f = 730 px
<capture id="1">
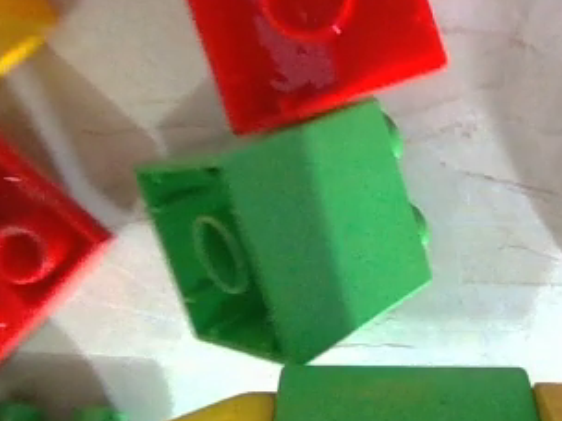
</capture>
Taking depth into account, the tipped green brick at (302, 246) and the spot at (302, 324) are 1cm apart.
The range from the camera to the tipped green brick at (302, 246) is 10cm.
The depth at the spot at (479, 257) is 13cm.
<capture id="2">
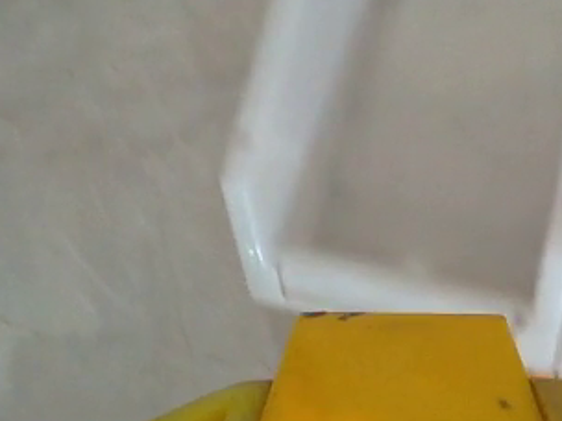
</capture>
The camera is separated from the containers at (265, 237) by 28cm.
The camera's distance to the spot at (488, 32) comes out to 30cm.
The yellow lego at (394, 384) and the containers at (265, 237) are 20cm apart.
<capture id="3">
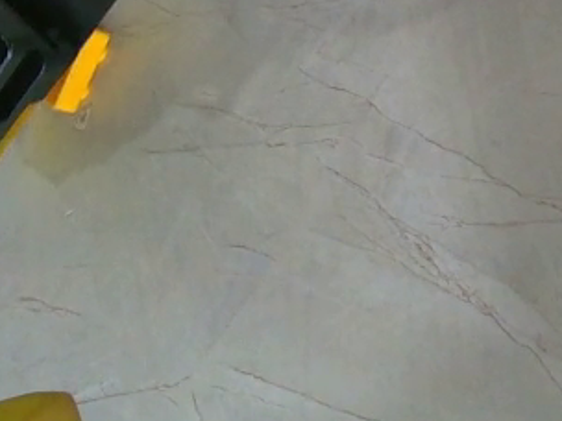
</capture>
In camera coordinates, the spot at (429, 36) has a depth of 21cm.
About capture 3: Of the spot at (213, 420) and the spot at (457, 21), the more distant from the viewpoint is the spot at (213, 420).
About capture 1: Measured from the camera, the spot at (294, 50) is 10cm away.
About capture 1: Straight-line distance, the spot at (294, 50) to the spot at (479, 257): 5cm.
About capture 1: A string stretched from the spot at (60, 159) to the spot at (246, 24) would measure 5cm.
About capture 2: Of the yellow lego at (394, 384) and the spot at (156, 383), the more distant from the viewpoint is the spot at (156, 383).
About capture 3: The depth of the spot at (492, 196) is 20cm.
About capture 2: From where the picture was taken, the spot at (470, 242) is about 30cm away.
